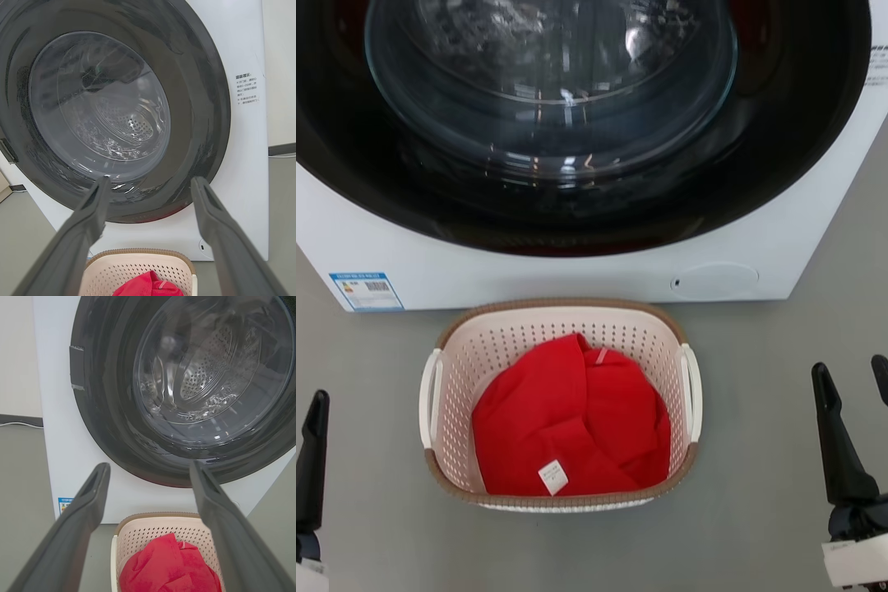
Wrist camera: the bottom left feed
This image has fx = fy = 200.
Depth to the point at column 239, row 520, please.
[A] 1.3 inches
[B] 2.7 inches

B

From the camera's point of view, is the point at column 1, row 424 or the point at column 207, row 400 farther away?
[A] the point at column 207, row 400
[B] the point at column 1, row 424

B

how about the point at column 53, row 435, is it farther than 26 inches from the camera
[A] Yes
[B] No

B

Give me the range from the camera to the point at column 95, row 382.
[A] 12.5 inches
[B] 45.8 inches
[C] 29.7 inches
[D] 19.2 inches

A

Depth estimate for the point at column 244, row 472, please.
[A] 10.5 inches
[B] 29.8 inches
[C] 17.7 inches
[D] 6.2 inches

C

